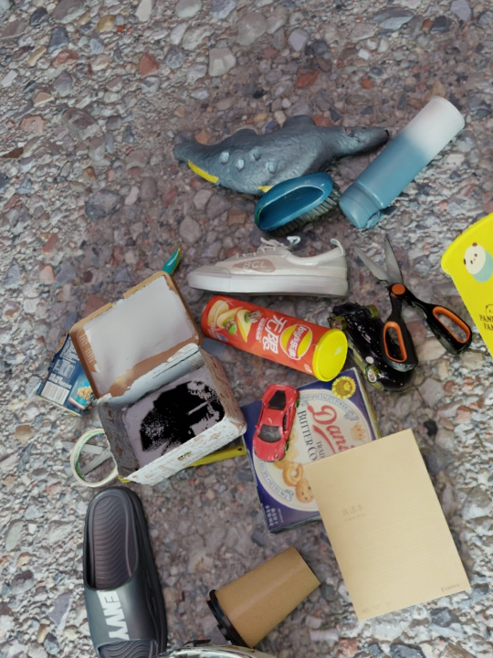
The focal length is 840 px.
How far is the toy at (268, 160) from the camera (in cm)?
129.5
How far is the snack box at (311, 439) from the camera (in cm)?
113.7
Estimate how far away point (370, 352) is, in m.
1.135
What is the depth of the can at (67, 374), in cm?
127.1
